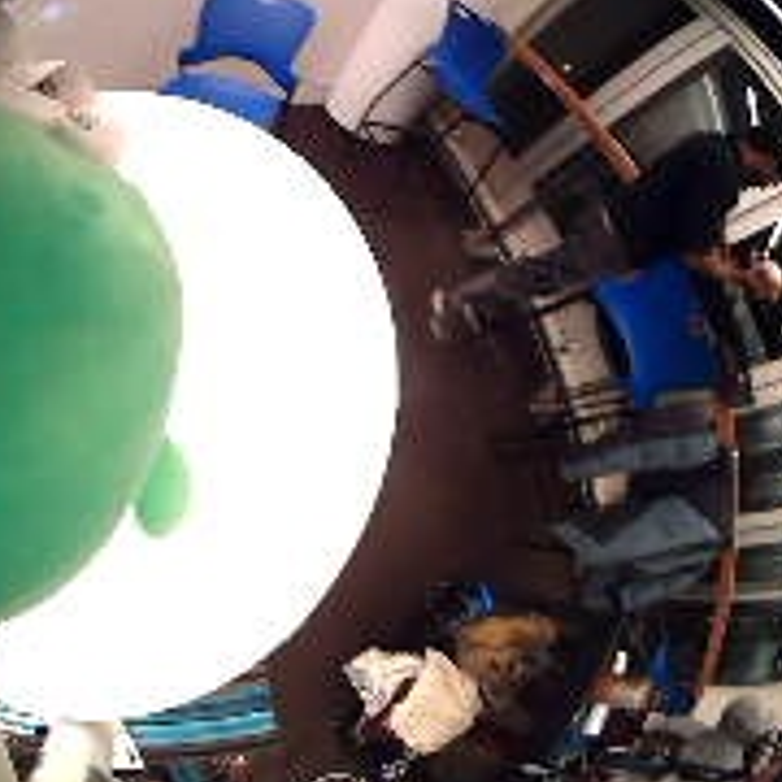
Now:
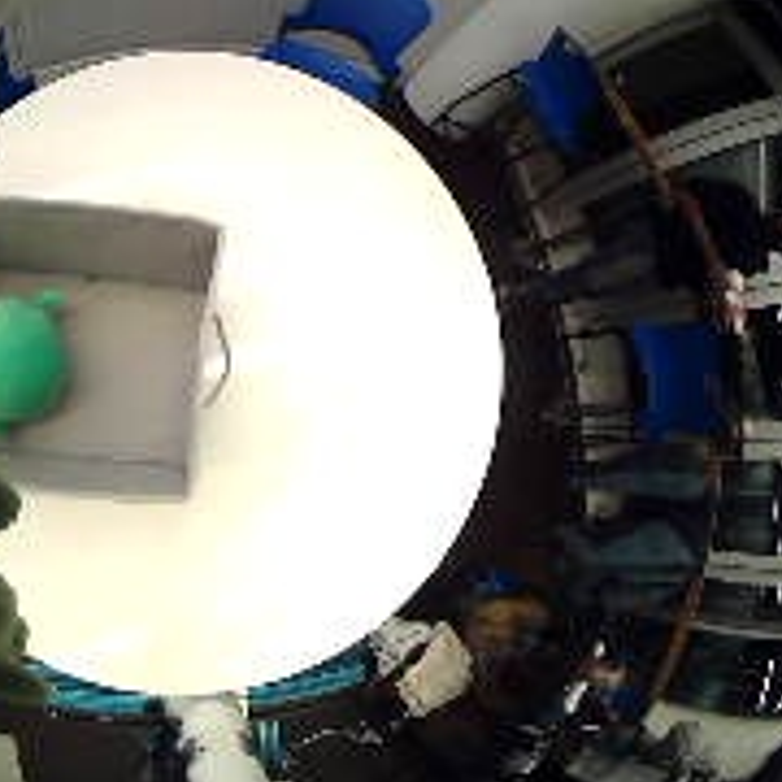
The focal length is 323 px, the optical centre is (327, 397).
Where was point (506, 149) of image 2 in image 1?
[444, 145]
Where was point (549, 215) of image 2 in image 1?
[501, 200]
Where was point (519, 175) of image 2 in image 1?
[462, 168]
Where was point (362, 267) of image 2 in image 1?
[186, 252]
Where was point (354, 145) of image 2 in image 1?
[191, 143]
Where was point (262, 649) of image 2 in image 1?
[108, 680]
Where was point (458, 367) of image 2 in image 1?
[322, 342]
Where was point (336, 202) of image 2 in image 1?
[162, 197]
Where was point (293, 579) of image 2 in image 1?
[123, 603]
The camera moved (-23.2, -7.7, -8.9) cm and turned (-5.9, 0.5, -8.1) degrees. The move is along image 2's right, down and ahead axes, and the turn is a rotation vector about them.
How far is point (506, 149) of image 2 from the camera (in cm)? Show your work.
In image 1: (444, 145)
Lens distortion: too large to triangulate
Depth ≈ 199.1 cm
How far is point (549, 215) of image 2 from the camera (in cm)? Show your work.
In image 1: (501, 200)
Lens distortion: too large to triangulate
Depth ≈ 204.5 cm
